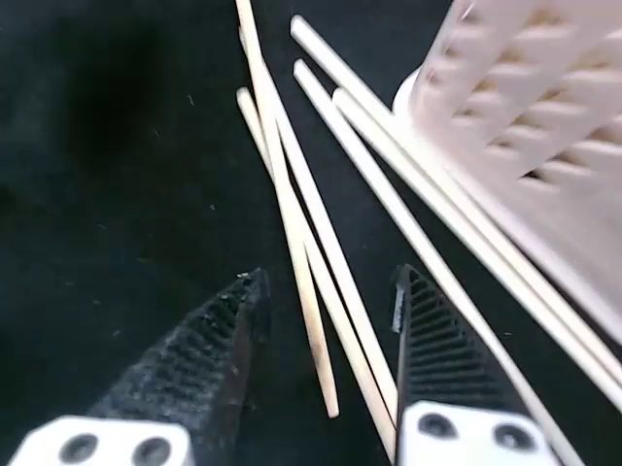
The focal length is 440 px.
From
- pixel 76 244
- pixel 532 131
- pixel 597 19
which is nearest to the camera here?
pixel 597 19

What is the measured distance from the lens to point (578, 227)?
0.148 meters

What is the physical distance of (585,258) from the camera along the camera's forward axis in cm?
16.1

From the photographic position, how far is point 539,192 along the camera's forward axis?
14.9 centimetres

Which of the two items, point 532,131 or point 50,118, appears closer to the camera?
point 532,131

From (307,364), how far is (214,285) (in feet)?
0.145

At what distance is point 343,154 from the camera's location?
17.6cm

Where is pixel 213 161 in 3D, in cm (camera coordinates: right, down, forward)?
(-3.6, -2.6, 17.3)

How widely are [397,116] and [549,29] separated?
8.0 cm

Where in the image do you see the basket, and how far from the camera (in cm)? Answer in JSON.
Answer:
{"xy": [524, 126], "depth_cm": 13.2}

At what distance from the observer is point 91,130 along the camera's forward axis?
0.571 feet

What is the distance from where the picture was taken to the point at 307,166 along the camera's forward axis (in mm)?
174

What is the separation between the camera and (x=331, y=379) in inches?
6.18

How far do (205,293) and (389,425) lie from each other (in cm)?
8.0

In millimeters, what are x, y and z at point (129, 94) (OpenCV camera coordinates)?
(-71, -53, 178)

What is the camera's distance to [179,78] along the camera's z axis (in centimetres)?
18.1

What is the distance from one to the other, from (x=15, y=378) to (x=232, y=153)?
0.362ft

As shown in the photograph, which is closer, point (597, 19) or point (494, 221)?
point (597, 19)
